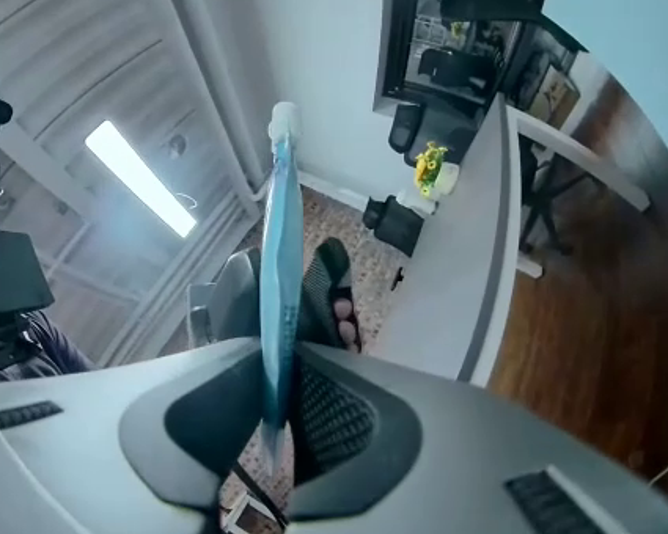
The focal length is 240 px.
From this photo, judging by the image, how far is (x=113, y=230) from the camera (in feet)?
4.196

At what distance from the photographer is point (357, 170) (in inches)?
89.35

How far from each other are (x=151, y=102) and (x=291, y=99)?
1246 mm

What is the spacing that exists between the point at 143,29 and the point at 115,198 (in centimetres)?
139.6

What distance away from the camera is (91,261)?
1426 mm

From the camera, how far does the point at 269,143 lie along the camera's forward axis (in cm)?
251.2

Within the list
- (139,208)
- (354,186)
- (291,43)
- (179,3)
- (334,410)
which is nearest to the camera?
(334,410)

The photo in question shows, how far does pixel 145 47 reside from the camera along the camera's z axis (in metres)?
0.872

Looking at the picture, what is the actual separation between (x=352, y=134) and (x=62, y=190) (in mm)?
2263

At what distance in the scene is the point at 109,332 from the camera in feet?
6.414

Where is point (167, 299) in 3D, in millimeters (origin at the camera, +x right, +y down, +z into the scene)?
(-1678, 407, 2083)

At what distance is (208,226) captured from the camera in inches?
84.14

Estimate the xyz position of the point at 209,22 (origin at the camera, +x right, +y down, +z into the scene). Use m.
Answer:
(-0.699, -1.514, 0.841)

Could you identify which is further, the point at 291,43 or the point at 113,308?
the point at 113,308

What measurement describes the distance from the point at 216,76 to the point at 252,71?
1.961ft

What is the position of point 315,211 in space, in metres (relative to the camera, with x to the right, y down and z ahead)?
(-0.214, -0.662, 2.779)

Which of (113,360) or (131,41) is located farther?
(113,360)

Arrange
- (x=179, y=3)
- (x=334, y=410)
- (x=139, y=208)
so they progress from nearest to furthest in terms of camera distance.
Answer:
1. (x=334, y=410)
2. (x=179, y=3)
3. (x=139, y=208)

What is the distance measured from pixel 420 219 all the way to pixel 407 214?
0.342 feet

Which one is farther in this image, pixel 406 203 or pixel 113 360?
pixel 113 360

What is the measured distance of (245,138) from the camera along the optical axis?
1807mm

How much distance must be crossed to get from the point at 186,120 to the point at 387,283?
101.13 inches

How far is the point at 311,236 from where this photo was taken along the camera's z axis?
267.3cm
